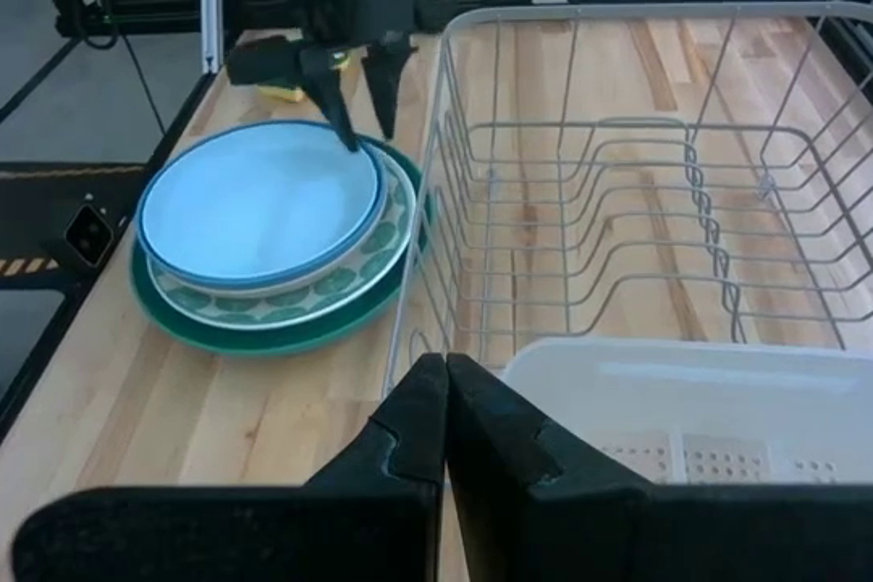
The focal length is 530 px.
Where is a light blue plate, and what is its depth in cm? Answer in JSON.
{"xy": [262, 202], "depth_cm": 43.6}
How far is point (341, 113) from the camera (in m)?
0.42
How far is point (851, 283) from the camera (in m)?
0.39
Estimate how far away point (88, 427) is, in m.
0.37
